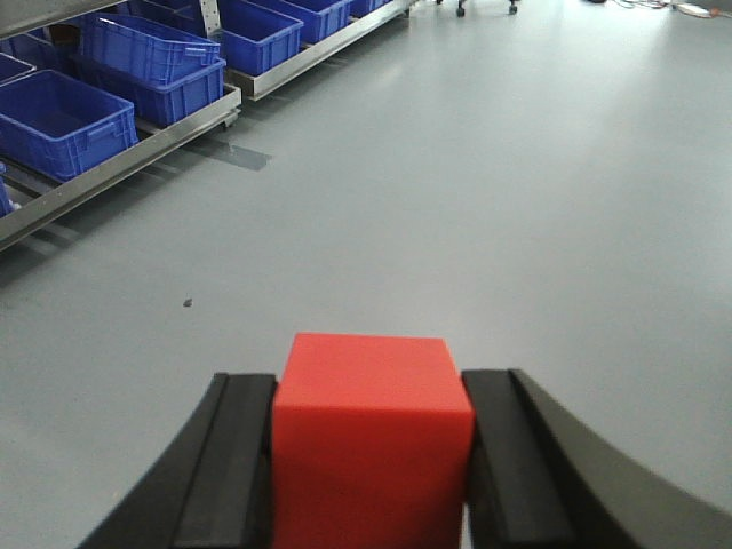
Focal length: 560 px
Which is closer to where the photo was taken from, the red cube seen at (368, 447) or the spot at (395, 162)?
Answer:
The red cube seen at (368, 447)
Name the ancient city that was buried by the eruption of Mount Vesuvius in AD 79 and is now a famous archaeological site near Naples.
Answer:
That city is Pompeii.
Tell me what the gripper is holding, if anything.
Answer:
The gripper is holding a red block between its dark fingers.
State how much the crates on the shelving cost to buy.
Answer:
I can't tell what the crates cost from the photo.
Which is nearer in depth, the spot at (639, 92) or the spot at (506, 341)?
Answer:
The spot at (506, 341)
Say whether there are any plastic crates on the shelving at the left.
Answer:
Yes, there are several plastic crates on the shelving at the left.
